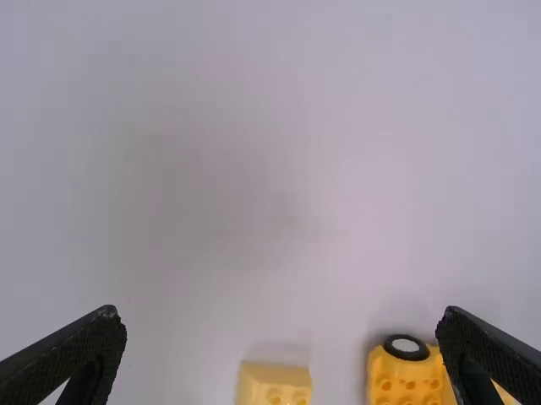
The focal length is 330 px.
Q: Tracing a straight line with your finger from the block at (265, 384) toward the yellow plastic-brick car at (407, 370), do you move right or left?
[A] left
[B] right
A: [B]
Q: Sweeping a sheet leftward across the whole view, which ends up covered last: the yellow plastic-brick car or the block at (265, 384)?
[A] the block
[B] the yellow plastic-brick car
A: [A]
